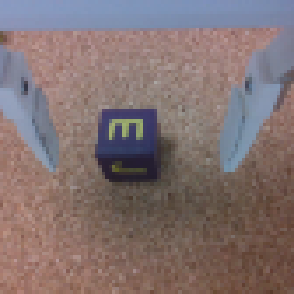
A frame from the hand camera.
Input: How wide is the purple block from the gripper's point of view? No need to be exact. Tell me briefly.
Output: To fit around the purple block, the fingers should spread 0.04 metres.
